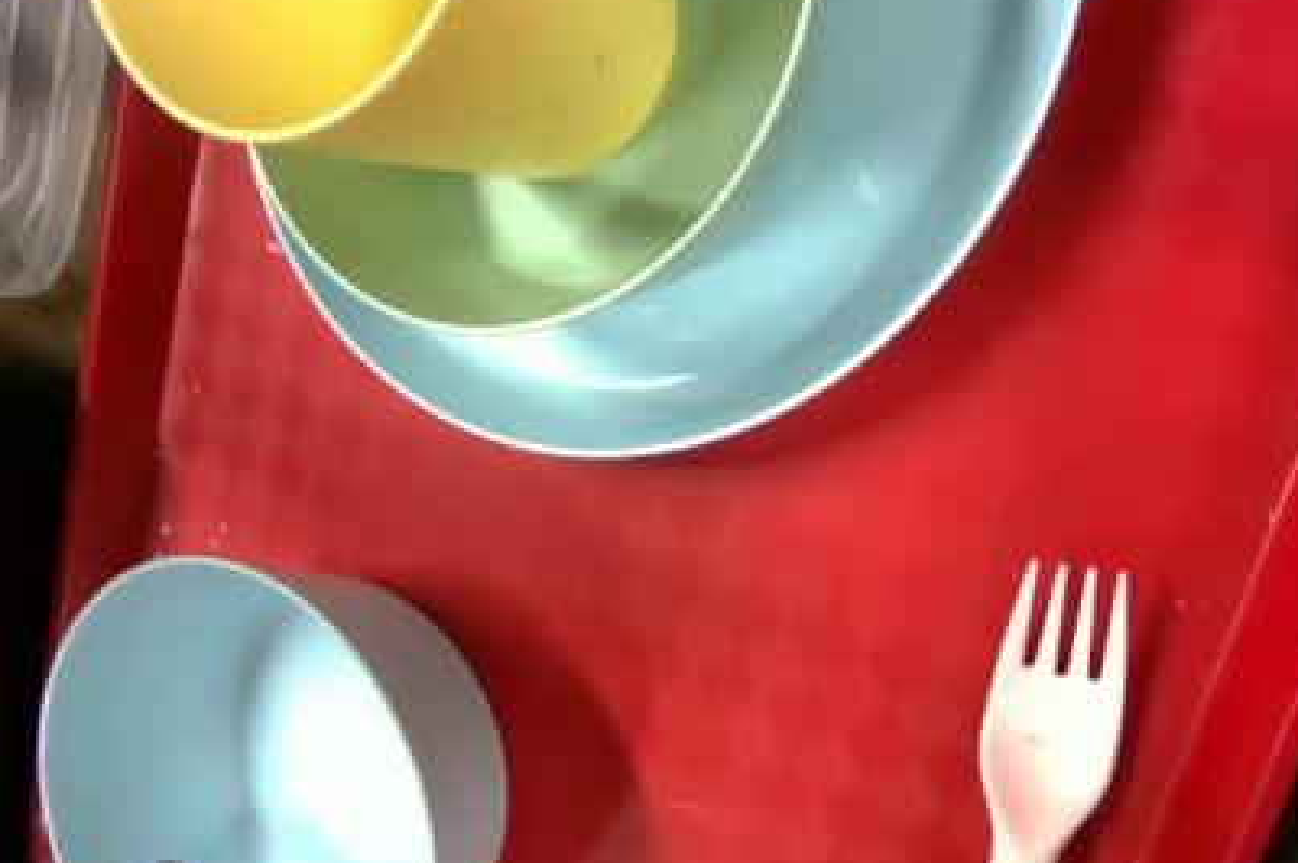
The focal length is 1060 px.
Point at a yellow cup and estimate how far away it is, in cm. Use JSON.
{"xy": [423, 60], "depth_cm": 14.2}
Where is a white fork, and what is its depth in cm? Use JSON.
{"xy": [1053, 715], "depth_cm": 20.2}
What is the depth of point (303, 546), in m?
0.276
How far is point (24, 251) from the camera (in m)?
0.299
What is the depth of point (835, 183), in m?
0.206
